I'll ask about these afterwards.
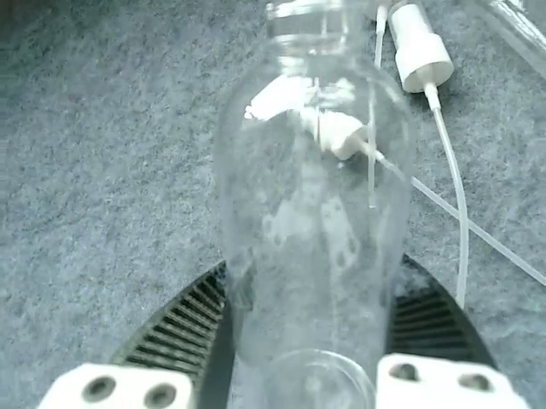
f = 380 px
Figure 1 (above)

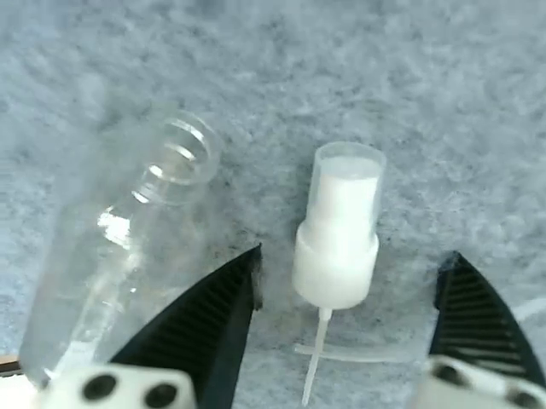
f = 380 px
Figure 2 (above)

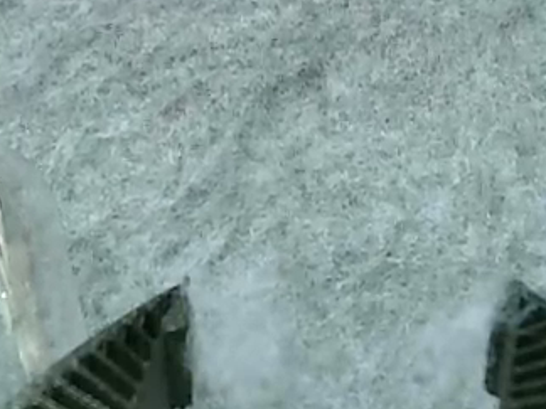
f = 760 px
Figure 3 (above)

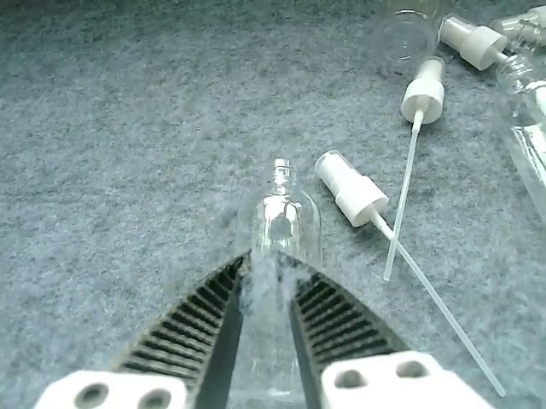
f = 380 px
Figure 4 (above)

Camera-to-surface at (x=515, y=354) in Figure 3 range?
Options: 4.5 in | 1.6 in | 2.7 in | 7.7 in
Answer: 4.5 in
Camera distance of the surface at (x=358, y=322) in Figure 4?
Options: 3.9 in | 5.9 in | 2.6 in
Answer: 3.9 in
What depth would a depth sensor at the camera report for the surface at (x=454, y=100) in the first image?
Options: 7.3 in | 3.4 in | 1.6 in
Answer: 7.3 in
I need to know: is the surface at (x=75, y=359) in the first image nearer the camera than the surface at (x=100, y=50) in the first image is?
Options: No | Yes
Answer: Yes
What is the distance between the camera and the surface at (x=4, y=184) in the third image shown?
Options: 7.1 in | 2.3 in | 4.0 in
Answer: 7.1 in
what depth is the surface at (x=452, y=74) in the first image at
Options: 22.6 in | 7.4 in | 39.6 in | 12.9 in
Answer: 7.4 in
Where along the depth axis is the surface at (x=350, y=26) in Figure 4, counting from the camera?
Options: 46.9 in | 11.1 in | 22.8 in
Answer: 11.1 in
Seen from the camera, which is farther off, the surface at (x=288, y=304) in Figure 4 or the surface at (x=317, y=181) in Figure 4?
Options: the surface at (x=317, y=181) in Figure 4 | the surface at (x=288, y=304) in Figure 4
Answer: the surface at (x=317, y=181) in Figure 4
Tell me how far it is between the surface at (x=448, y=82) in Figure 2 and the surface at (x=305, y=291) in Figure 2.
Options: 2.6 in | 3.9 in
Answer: 2.6 in
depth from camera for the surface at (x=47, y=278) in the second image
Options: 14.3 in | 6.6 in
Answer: 6.6 in
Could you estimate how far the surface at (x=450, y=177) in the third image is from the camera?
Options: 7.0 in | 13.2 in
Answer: 7.0 in
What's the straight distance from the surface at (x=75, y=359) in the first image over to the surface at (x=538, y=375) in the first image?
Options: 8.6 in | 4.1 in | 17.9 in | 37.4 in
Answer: 8.6 in
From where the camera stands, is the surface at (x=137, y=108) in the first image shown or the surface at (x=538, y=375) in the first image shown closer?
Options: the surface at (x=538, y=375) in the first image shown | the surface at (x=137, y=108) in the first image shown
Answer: the surface at (x=538, y=375) in the first image shown
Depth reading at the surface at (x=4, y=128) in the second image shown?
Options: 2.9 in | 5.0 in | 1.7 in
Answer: 5.0 in
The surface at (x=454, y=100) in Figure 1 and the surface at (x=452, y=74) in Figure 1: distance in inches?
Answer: 0.6 in
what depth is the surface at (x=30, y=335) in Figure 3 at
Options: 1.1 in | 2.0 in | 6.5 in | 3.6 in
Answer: 6.5 in
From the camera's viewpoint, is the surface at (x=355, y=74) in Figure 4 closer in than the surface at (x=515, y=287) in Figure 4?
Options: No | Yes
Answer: No
